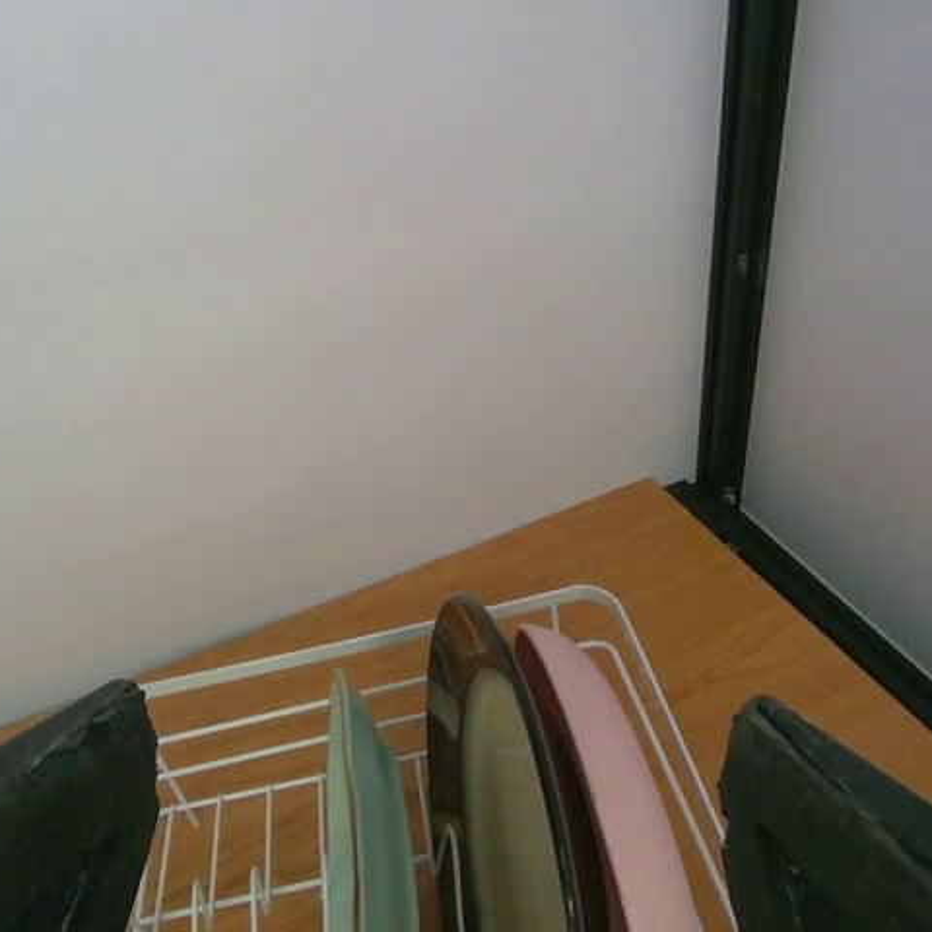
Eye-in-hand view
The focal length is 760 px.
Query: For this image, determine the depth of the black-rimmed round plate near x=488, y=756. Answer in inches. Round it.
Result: About 14 inches
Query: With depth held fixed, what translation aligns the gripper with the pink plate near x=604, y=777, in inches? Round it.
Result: Right: 2 inches, then down: 5 inches
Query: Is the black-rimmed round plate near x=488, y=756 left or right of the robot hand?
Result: Right
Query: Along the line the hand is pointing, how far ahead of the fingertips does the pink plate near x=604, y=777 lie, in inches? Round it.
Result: About 4 inches
